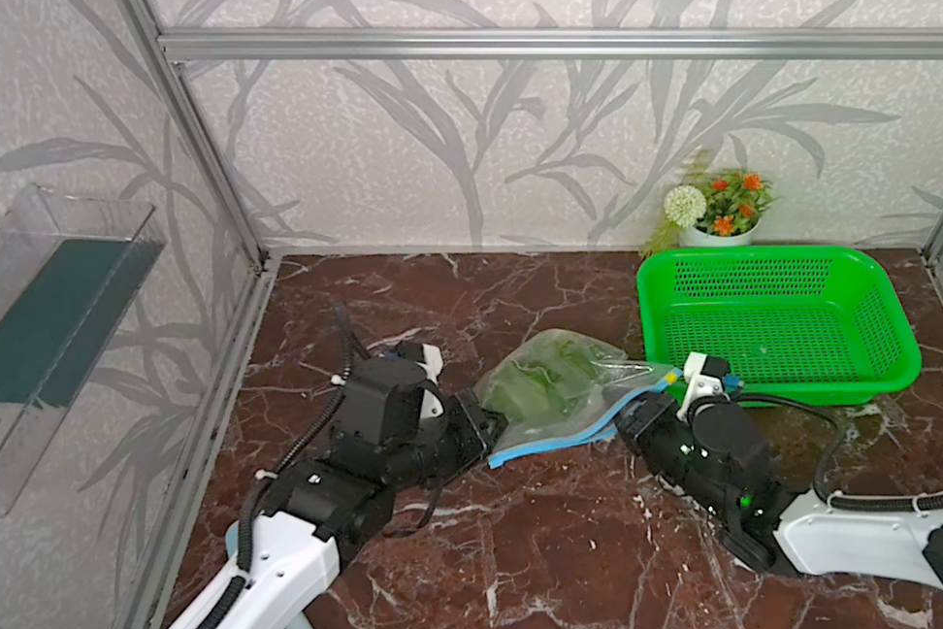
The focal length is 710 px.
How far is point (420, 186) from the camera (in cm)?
117.0
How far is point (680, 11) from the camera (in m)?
0.952
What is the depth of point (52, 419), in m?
0.637
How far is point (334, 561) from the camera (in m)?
0.538
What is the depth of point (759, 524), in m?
0.672
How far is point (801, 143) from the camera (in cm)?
111.2
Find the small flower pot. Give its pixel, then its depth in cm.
(727, 210), 109.2 cm
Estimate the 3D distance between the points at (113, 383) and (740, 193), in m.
0.892
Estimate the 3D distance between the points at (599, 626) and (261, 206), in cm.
84.8
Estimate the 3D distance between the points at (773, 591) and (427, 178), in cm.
78.9
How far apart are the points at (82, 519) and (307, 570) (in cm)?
51.7
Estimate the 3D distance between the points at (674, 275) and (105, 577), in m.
0.865
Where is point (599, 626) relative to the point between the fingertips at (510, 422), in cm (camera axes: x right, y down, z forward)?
10.0, 24.8, 5.3
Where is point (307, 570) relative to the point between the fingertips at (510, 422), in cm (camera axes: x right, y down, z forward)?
-12.5, 6.4, -27.7
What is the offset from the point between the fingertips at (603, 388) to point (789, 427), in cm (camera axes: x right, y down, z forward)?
26.8, 7.0, 14.8
